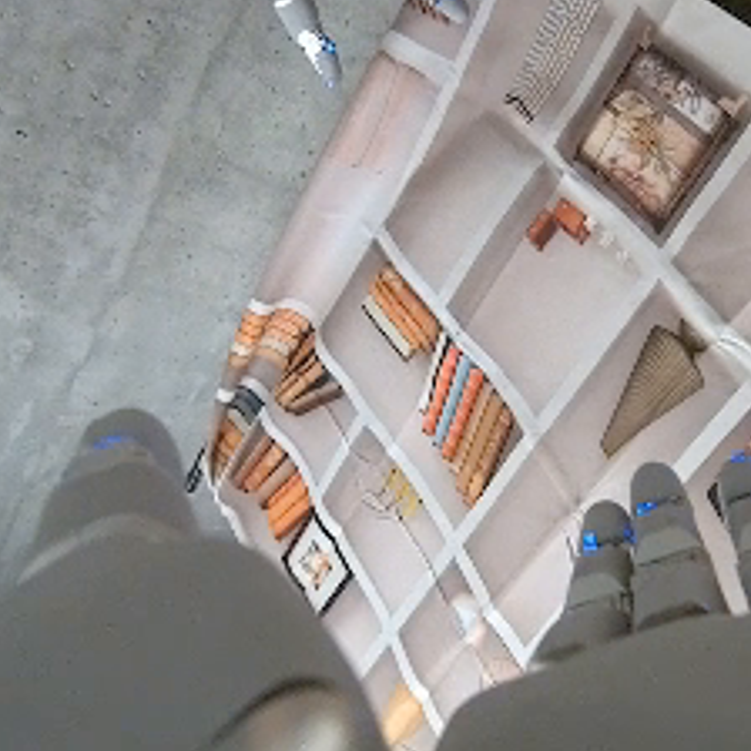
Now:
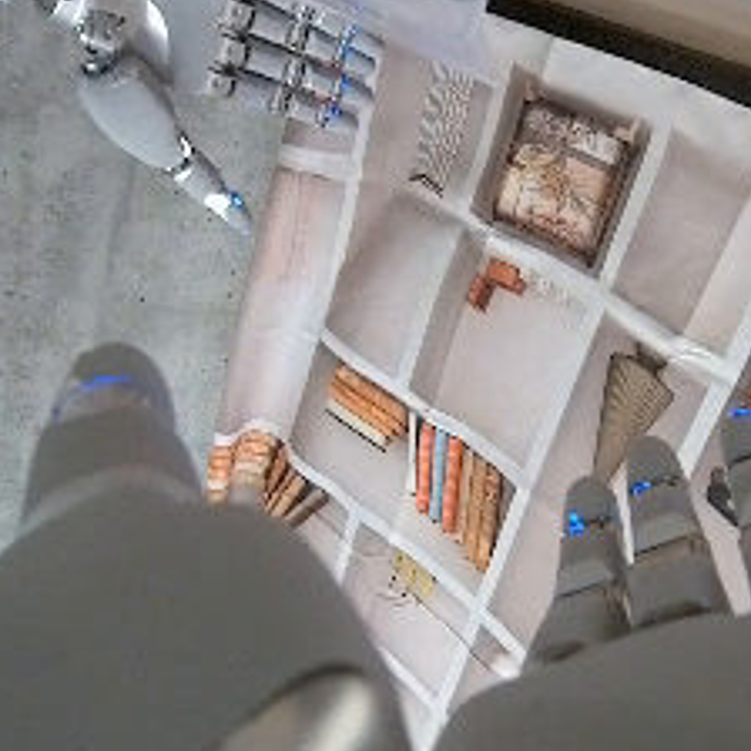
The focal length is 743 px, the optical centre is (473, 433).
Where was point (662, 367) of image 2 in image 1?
[700, 351]
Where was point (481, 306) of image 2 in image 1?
[538, 244]
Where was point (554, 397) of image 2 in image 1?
[587, 353]
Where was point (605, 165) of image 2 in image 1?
[700, 133]
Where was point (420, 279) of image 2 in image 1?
[488, 201]
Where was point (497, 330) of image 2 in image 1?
[548, 272]
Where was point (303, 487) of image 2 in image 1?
[321, 376]
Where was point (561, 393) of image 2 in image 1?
[594, 351]
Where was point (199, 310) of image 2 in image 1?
[269, 179]
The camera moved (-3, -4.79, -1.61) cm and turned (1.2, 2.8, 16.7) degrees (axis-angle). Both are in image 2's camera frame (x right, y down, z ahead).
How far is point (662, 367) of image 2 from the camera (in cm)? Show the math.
In image 1: (700, 351)
Lens distortion: small
Corrected for the turn = (700, 351) rotated by (-1.2, -2.8, -16.7) degrees = (631, 312)
Disparity in y = 312 - 367 = -55 px
Pixels from centre = 312 - 433 = -121 px
Depth = (focal length × move down - pixels from centre × move ahead) / disparity = (743 × (-4.79) - (-121) × (-1.61)) / (-55) = (-3558.97 - 194.81) / (-55) = -3753.78 / (-55) = 68.3 cm
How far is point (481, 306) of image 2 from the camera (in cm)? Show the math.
In image 1: (538, 244)
Lens distortion: small, but non-square pixels can throw off triangulation
Depth by eye ≈ 81.0 cm
